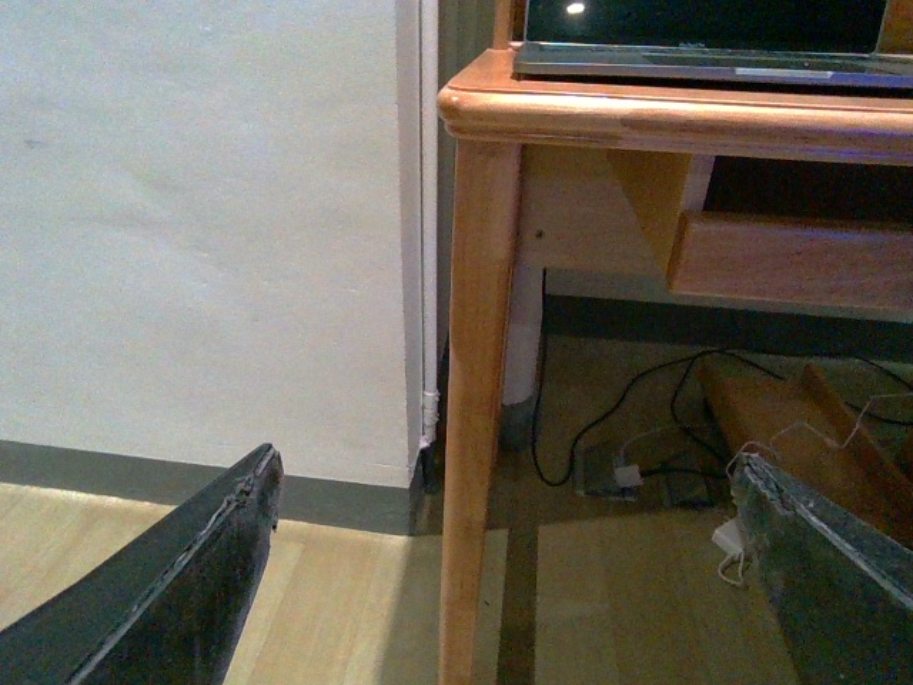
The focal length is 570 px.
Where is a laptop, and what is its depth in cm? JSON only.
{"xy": [733, 42], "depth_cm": 50.5}
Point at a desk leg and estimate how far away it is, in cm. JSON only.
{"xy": [487, 164], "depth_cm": 32.9}
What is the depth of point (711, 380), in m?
1.298
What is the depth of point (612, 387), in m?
1.376
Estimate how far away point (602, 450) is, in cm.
117.2
